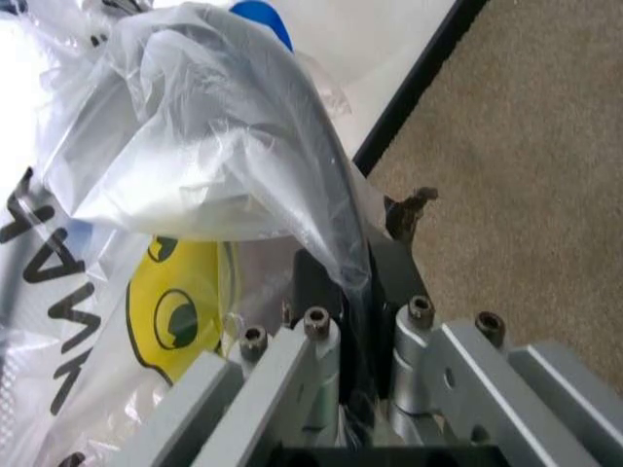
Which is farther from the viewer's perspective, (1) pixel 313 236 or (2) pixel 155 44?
(2) pixel 155 44

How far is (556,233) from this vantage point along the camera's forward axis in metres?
0.39

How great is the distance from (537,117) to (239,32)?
0.47 metres

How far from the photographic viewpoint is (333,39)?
46.1 centimetres

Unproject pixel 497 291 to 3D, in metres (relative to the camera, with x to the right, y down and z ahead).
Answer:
(0.255, 0.055, 0.424)

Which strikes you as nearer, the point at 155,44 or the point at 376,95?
the point at 155,44

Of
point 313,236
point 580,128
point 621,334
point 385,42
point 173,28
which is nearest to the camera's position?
point 313,236

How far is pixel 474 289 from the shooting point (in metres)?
0.45

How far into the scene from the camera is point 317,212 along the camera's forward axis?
0.350 feet

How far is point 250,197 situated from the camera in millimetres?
114

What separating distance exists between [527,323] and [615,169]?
16.6 cm

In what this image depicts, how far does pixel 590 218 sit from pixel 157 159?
1.518ft

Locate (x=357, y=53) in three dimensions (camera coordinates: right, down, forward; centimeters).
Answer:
(7.5, -21.4, 48.6)

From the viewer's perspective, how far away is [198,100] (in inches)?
4.72

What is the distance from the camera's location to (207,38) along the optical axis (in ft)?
0.40

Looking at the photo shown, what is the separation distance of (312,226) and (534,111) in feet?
1.57

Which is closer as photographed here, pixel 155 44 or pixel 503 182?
pixel 155 44

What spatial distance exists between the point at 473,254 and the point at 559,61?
229mm

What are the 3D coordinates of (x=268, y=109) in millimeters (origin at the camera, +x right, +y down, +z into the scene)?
(-15, -35, 114)

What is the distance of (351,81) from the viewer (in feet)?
1.67

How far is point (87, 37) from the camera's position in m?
0.33

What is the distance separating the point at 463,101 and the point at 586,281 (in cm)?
26.8

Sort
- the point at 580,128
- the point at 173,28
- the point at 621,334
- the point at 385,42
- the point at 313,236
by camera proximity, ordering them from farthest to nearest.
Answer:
1. the point at 385,42
2. the point at 580,128
3. the point at 621,334
4. the point at 173,28
5. the point at 313,236
